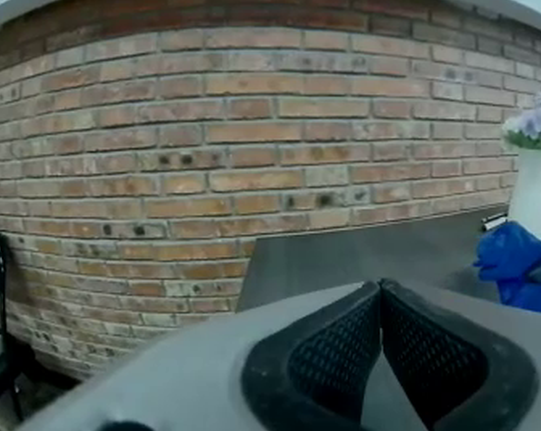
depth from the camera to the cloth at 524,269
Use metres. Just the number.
0.188
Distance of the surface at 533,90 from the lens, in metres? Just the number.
0.433
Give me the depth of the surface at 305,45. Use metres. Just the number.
0.509
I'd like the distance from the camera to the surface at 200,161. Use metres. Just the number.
0.627
